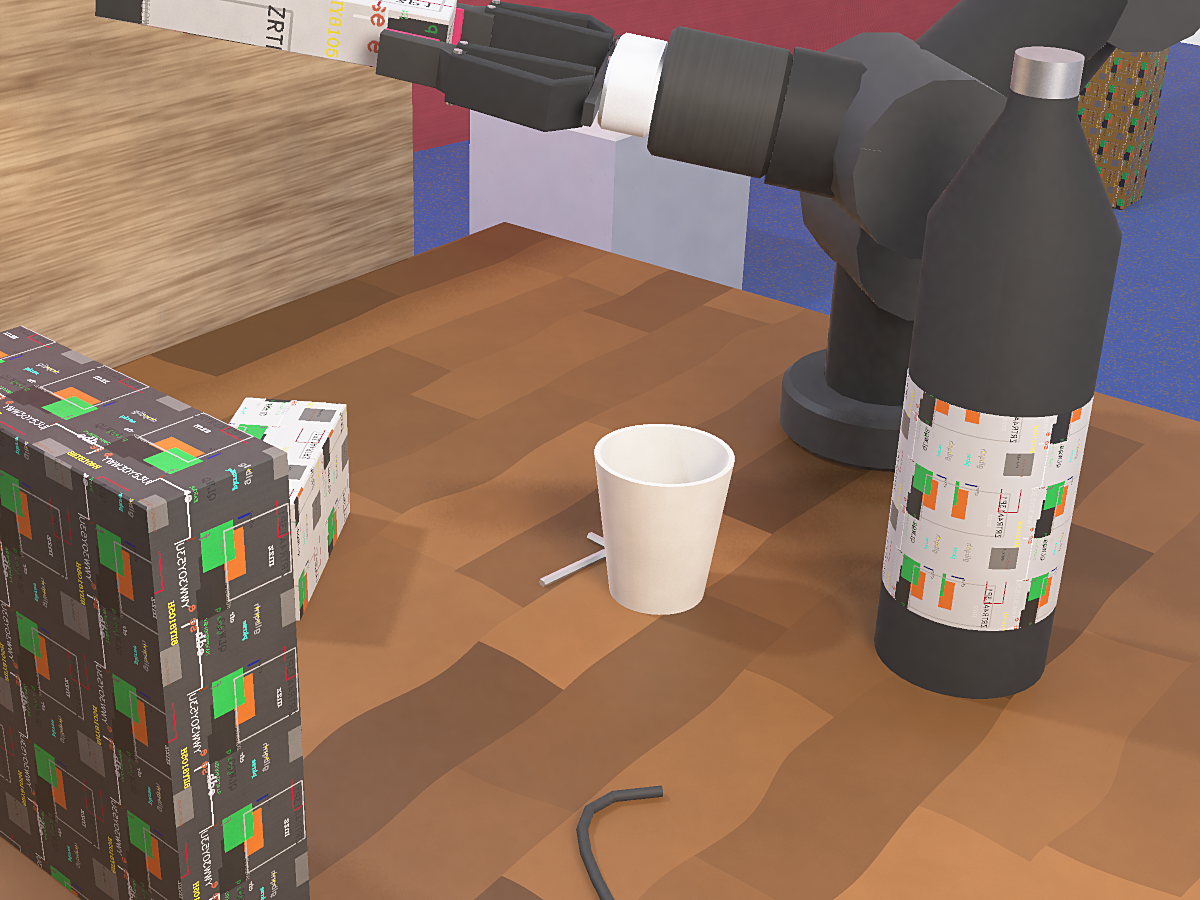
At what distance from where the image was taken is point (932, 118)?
878 millimetres

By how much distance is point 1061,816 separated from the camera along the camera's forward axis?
2.532 feet

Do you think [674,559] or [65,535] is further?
[674,559]

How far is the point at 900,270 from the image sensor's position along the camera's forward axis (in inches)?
40.19

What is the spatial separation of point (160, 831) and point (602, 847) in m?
0.198

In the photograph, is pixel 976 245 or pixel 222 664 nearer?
pixel 222 664

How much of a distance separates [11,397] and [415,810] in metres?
0.256

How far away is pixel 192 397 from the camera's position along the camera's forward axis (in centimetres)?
113.7

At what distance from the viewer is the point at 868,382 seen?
1.077 metres

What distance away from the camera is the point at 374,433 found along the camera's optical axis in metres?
1.098

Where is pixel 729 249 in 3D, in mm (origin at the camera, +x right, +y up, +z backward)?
(219, 339, -2901)

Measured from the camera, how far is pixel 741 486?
3.446ft

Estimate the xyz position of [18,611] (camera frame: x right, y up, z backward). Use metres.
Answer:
(-0.221, -0.062, -0.653)

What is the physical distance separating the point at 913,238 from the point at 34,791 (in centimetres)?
51.3

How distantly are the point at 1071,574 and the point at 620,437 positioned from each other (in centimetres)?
27.0

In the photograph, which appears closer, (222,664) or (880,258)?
(222,664)

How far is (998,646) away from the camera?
33.08 inches
